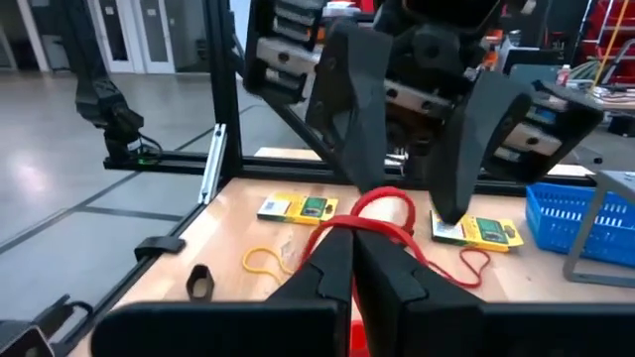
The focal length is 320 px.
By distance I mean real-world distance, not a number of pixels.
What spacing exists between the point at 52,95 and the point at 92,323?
6134mm

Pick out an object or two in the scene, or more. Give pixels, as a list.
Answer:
- red rubber band (386, 209)

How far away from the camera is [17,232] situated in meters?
1.884

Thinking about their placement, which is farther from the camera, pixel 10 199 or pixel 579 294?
pixel 10 199

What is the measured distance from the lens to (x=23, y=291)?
1.457 m

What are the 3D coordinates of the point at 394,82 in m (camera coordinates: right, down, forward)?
(0.040, -0.051, 0.169)

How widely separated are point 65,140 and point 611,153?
5.538 metres

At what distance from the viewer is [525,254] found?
0.425 metres

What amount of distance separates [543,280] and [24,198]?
3014 millimetres

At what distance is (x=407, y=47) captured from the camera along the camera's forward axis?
160 mm

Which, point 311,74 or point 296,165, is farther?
point 296,165

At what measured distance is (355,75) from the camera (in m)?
0.141

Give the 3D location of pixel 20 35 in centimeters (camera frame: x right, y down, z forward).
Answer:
(-451.7, -218.2, 481.2)

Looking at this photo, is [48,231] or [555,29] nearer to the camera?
[48,231]

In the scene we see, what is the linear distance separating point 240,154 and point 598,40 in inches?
169.22

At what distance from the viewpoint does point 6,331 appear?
24.6cm

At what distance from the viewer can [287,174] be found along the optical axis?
0.624 meters

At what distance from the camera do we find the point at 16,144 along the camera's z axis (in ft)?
10.839
